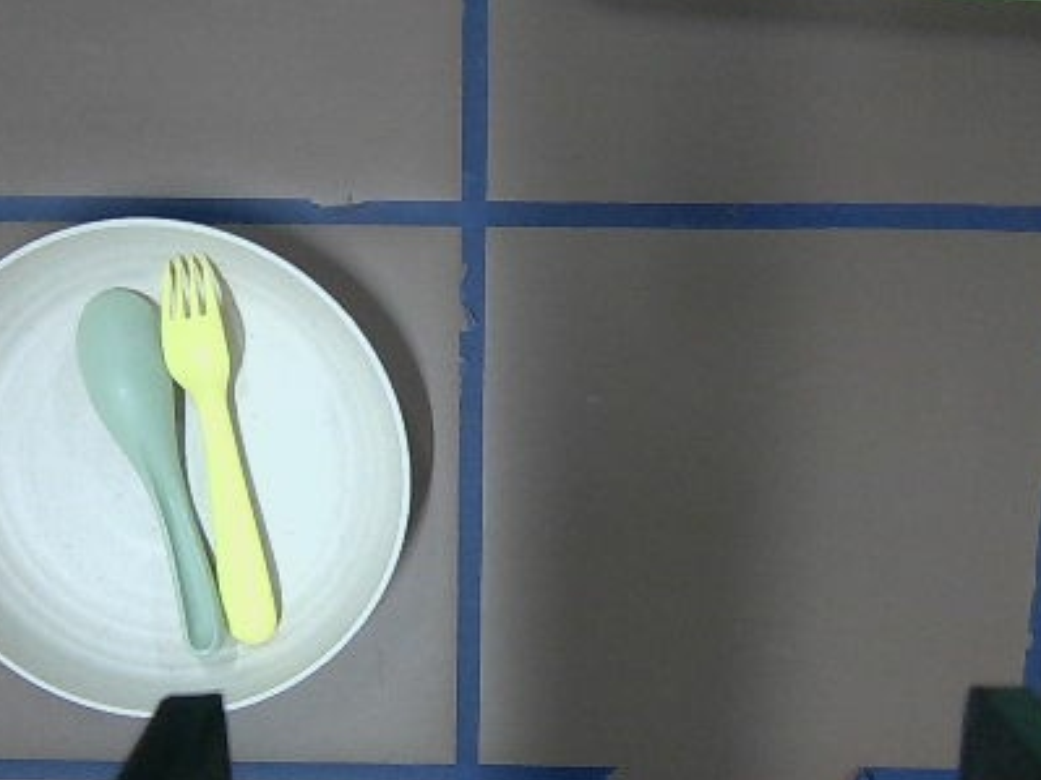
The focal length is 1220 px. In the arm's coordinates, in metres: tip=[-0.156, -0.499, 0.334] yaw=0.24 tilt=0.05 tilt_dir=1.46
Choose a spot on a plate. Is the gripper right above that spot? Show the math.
Plate: pixel (27, 510)
Going straight down, the gripper lands at: (539, 388)
Offset right in the picture: about -0.209 m
Offset up in the picture: about -0.048 m
Picture right, in the arm's axes = (cos(yaw), sin(yaw)) = (cos(0.24), sin(0.24)) = (0.971, 0.238)
Picture up, in the arm's axes = (-sin(yaw), cos(yaw)) = (-0.238, 0.971)
Move = offset right * picture right + offset up * picture up = -0.209 * (0.971, 0.238) + (-0.048) * (-0.238, 0.971) = (-0.192, -0.096) m
Target = tip + move = (-0.156, -0.499) + (-0.192, -0.096) = (-0.348, -0.595) m
Length of the move = sqrt((-0.192)^2 + (-0.096)^2) = 0.215 m
Lined up (within 0.02 m)? 0.215 >= 0.02, so no
